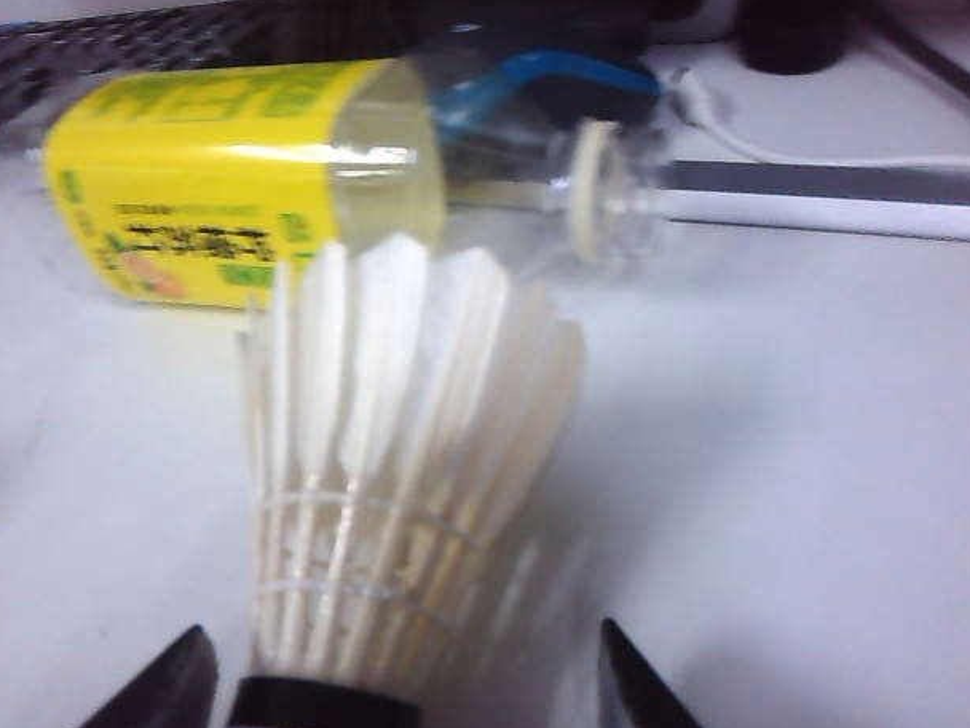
Measured from the gripper fingertips, where does the yellow label sit? Use centimetres and the camera axes x forward, y left, z up, and give x, y, z.

[7.4, 5.8, 7.6]

How would the fingertips need to move, in centimetres along the camera axes x forward, y left, z up, to reach the shuttlecock? Give x, y, z.

[0.7, 0.1, 3.3]

